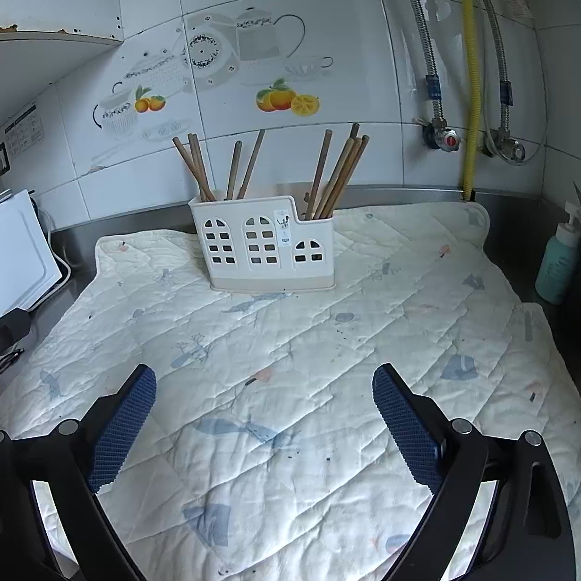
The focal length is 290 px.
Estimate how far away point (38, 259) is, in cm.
52.1
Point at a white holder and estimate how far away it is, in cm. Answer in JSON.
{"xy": [256, 245], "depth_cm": 39.0}
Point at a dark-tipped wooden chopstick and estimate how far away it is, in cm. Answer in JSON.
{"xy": [245, 181], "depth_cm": 40.0}
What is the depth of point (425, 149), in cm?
38.8
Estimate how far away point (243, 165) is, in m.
0.470
